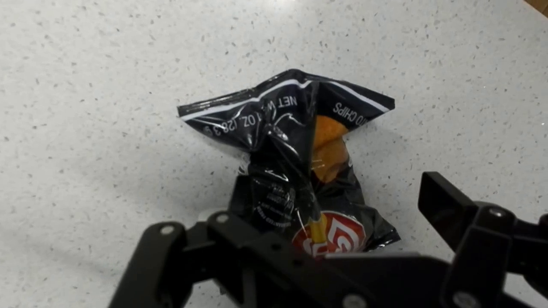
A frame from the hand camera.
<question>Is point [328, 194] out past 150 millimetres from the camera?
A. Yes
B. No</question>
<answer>A</answer>
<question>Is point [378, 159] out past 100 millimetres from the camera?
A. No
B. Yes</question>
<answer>B</answer>
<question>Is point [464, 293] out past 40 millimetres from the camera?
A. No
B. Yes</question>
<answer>B</answer>
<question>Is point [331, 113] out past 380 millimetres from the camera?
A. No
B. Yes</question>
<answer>A</answer>
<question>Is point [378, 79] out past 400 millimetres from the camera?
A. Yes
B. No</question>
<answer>B</answer>
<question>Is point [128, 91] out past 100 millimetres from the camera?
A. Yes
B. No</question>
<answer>A</answer>
